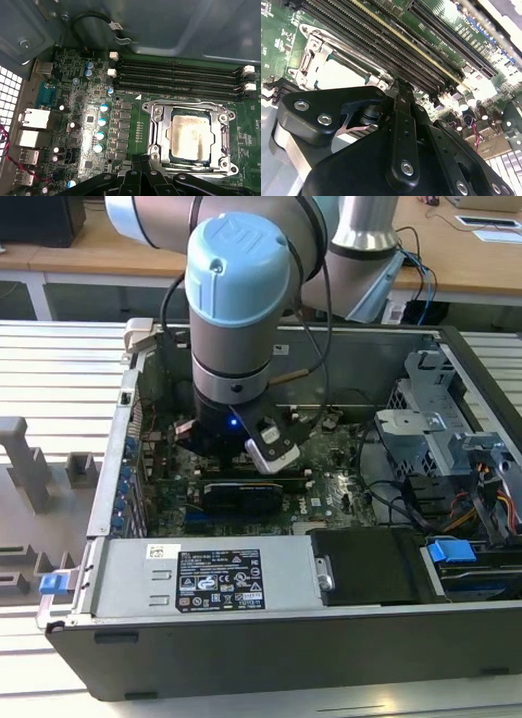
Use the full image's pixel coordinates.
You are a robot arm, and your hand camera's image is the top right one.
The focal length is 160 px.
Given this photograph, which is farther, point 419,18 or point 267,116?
point 267,116

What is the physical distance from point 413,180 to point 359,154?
2.4 cm

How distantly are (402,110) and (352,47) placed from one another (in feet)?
0.238

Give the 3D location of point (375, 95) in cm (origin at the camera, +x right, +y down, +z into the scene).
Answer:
(-1.0, -0.1, 11.0)

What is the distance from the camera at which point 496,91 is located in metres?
0.152

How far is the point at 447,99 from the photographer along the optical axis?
0.473ft

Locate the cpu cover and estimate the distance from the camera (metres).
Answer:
[316,51], 0.143 metres

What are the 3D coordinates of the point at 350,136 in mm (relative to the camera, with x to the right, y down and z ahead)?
(-57, 56, 229)

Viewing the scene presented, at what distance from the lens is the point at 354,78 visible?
15.4 cm

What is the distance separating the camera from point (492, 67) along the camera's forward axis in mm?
129

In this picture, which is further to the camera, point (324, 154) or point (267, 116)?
point (267, 116)

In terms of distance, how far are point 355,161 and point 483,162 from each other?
73 mm

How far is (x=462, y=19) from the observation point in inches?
4.51

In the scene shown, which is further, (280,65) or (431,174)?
(280,65)

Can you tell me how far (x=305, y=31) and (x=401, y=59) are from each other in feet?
0.278

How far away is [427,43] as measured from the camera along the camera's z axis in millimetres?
130

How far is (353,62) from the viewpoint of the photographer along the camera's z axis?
146mm

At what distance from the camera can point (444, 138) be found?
0.300ft
